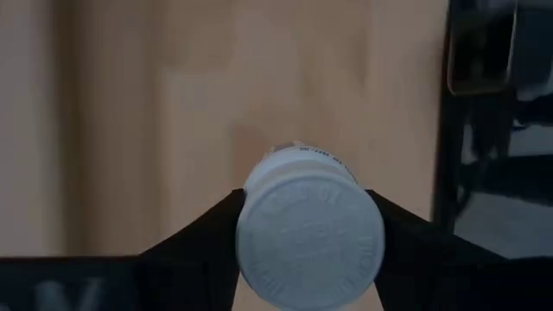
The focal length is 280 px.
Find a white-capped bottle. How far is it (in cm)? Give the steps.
Pixel: (311, 238)
Opposite edges: (237, 226), (384, 226)
Span in the image = 384 - 237 = 147 px
True span ~ 4.3 cm
Depth = focal length * true span / span in the image = 280 * 4.3 / 147 = 8.2 cm
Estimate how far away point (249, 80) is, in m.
0.188
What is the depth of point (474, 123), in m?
0.185
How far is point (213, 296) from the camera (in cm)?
6.8
